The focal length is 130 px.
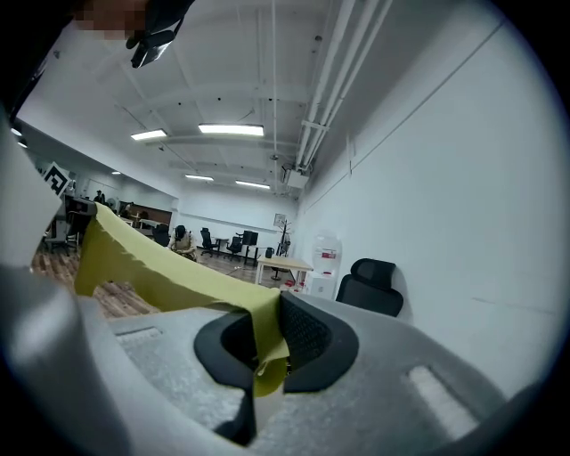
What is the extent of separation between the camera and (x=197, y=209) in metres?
5.152

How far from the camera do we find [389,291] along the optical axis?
59.7cm

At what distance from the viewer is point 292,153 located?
10.385ft

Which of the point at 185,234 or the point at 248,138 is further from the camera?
the point at 248,138

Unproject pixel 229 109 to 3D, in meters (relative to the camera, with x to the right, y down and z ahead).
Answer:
(-1.103, -2.422, 2.135)

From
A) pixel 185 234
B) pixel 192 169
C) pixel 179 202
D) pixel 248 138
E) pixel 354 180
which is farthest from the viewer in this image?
pixel 179 202

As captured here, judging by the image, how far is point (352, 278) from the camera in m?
0.899

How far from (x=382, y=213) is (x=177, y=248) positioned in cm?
298.8

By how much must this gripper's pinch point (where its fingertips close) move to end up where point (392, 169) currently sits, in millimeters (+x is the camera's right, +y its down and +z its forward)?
(820, -468, 674)

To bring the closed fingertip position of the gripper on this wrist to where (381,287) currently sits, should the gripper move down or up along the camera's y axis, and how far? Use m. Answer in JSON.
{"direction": "down", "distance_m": 0.315}

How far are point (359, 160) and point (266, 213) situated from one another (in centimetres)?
436.5

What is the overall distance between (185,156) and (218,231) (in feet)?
10.342

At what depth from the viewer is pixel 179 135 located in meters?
2.855

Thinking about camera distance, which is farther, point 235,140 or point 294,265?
point 235,140

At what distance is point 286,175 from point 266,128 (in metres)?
1.310

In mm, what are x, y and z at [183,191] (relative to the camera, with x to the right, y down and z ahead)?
(-4472, -1571, 5154)

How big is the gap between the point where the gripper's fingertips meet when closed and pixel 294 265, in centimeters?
235.3

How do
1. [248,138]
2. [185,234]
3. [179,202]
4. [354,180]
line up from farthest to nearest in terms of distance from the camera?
[179,202]
[248,138]
[185,234]
[354,180]

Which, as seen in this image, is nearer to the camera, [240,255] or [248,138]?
[248,138]

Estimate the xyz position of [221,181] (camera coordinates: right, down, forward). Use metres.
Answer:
(-2.522, -1.832, 5.074)

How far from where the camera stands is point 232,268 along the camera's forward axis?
387.3 cm

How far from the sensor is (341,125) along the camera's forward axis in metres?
1.827

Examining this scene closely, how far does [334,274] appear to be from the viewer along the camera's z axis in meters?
1.421

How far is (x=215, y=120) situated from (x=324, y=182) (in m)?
2.857

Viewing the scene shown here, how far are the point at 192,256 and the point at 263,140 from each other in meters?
3.044

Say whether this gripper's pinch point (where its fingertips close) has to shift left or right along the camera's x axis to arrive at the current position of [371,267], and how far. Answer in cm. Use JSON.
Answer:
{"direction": "right", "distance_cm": 59.7}

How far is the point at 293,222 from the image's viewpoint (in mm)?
5404
